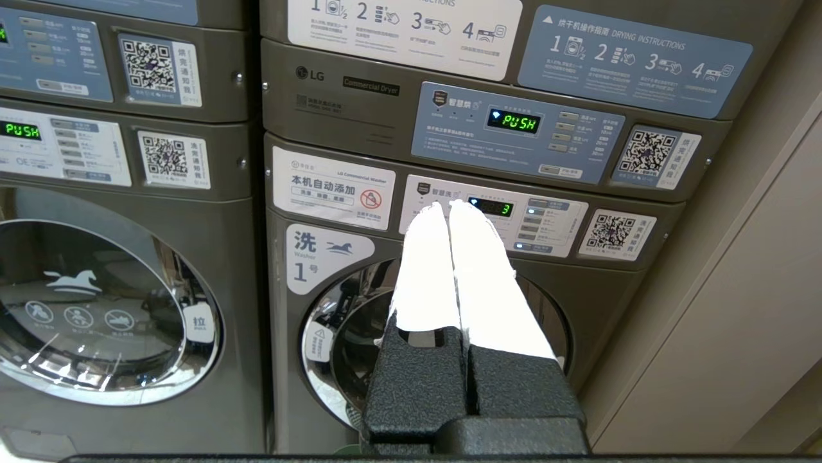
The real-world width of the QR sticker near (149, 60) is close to 2.5 inches.
